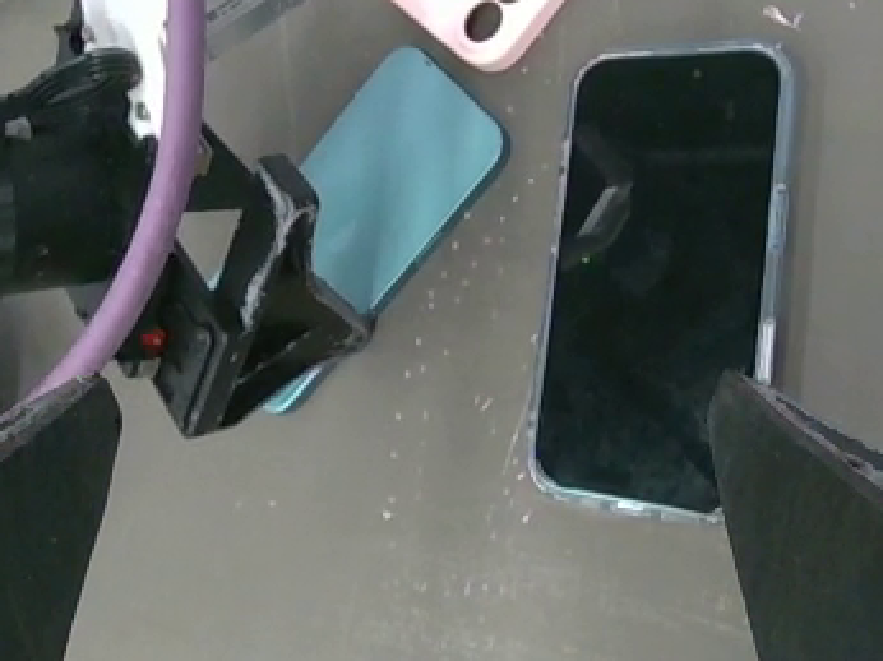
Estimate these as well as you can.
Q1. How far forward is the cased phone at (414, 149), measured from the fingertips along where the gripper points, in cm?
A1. 19.9 centimeters

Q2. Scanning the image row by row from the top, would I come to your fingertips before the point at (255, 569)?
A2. yes

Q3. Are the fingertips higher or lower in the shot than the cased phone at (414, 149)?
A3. lower

